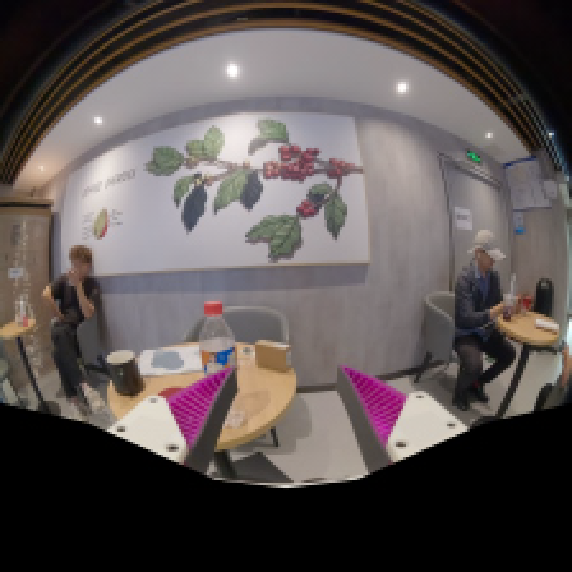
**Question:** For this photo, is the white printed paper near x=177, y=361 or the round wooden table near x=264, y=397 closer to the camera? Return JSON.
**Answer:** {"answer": "round wooden table"}

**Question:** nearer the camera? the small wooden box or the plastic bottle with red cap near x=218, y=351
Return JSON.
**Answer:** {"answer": "plastic bottle with red cap"}

